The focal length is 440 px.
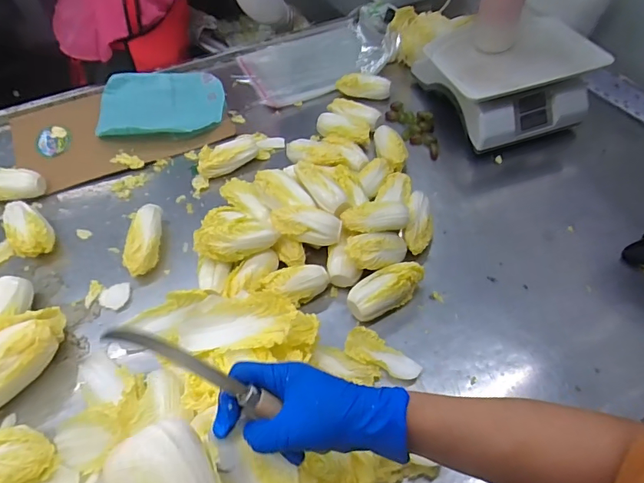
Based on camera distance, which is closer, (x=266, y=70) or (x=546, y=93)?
(x=546, y=93)

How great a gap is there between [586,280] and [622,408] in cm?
19.6

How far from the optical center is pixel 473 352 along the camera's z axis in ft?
1.982

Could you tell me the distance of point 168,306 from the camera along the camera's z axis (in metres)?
0.671

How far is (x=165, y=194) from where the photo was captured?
2.784 ft

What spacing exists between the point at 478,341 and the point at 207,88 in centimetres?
80.7

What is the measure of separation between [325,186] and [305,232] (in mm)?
84

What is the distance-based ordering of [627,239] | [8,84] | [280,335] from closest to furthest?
1. [280,335]
2. [627,239]
3. [8,84]

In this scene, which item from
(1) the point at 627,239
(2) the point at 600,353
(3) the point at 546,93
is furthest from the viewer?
(3) the point at 546,93

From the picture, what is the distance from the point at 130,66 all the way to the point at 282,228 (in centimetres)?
71.0

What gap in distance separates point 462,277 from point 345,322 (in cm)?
20.0

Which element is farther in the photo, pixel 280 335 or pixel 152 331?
pixel 152 331

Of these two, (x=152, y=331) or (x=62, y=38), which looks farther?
(x=62, y=38)

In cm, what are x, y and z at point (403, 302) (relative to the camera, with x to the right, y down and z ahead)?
(12.2, 9.2, 65.0)

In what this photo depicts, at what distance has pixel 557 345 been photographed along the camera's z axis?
60.7cm

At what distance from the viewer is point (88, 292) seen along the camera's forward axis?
0.701m

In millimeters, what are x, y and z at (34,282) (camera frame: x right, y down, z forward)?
(-462, 67, 723)

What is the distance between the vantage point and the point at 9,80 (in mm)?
2122

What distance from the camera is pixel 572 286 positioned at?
67.0 centimetres

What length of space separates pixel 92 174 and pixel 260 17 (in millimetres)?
581

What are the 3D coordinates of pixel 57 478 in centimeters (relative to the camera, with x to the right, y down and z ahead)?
(-30.8, 27.6, 51.8)

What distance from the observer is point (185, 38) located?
116.2 centimetres

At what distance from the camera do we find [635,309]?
0.636m
